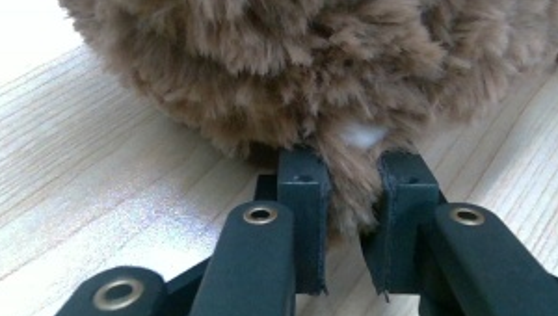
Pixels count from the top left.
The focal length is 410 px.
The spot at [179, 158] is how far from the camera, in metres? 0.122 m
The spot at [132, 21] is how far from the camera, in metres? 0.082 m
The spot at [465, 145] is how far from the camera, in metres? 0.129 m
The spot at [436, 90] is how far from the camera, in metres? 0.085 m
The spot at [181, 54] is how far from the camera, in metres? 0.084 m
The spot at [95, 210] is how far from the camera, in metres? 0.113 m
